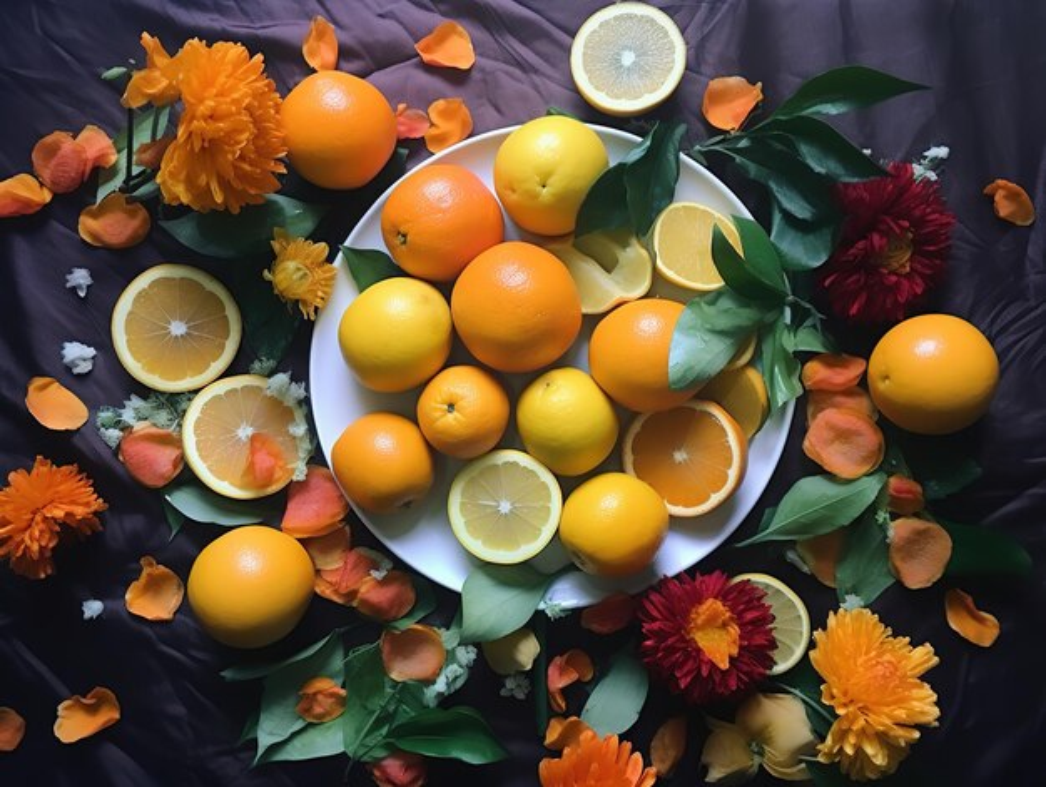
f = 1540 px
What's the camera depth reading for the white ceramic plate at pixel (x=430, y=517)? 87.4 centimetres
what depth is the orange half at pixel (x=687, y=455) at 85.6 centimetres
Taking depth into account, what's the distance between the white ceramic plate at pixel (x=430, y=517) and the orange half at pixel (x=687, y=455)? 14.9 centimetres
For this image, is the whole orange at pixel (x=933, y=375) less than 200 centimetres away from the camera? Yes
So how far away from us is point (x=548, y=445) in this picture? 83.5 centimetres
